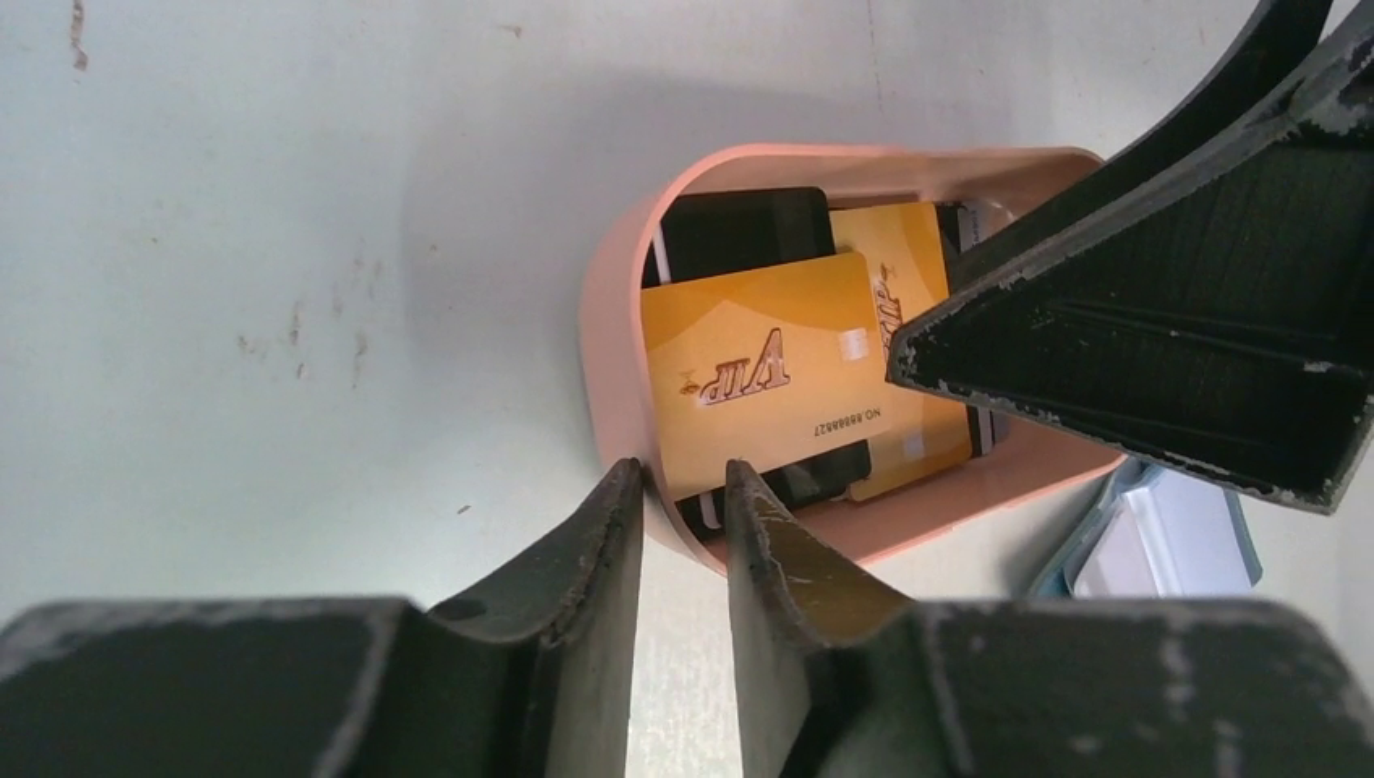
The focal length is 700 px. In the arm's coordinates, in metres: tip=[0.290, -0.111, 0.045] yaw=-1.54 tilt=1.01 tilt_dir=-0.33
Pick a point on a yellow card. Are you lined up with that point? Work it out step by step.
Yellow card: at (760, 336)
Spot straight below the gripper: (611, 463)
Gap right in the image ~ 0.034 m
Gap up in the image ~ 0.033 m
Image right, in the arm's axes = (cos(yaw), sin(yaw)) = (cos(-1.54), sin(-1.54)) = (0.031, -1.000)
Image up, in the arm's axes = (-sin(yaw), cos(yaw)) = (1.000, 0.031)
Move = gap right * image right + gap up * image up = 0.034 * (0.031, -1.000) + 0.033 * (1.000, 0.031) = (0.034, -0.033) m
New position = tip + move = (0.290, -0.111) + (0.034, -0.033) = (0.324, -0.144) m
Length of the move = sqrt(0.034**2 + (-0.033)**2) = 0.047 m
Lined up (within 0.02 m)? 0.047 >= 0.02, so no
